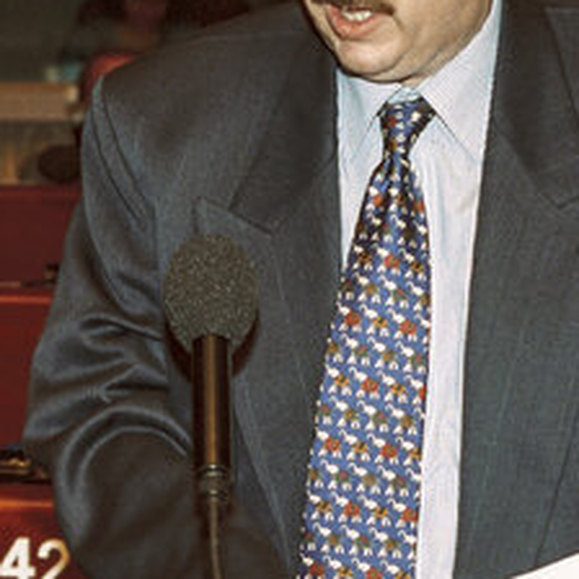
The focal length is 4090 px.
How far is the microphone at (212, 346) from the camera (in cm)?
244.5
